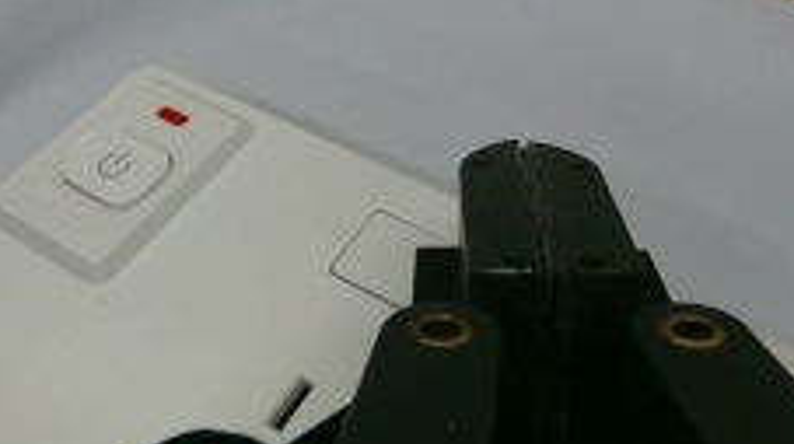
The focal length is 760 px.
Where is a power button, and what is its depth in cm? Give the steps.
Position in the image: (117, 169)
Opposite edges: (98, 202), (131, 136)
Size in the image = sqrt((131 - 98)**2 + (202 - 136)**2) = 74 px
True size ~ 1.3 cm
Distance = focal length * true size / size in the image = 760 * 1.3 / 74 = 13.4 cm
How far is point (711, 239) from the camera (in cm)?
14.8
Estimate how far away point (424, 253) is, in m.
0.09
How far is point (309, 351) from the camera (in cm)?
10.8
